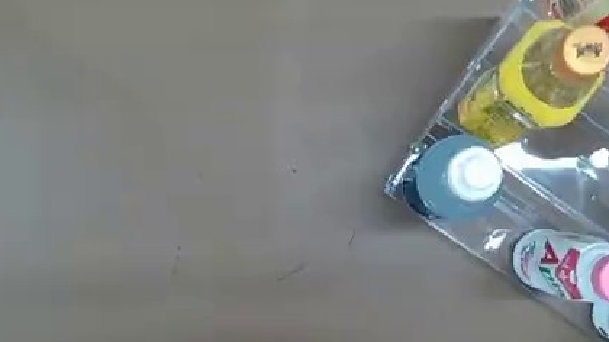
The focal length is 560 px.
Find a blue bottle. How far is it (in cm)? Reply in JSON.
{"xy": [453, 180], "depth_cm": 40.9}
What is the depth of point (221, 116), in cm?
61.8
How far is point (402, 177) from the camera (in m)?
0.612
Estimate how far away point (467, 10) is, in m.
0.614
